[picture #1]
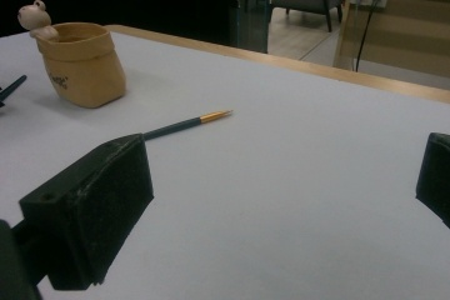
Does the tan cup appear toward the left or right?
Left
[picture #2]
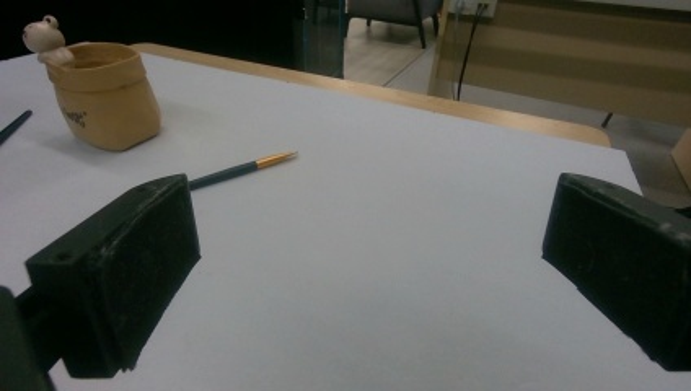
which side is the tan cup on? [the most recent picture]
Left
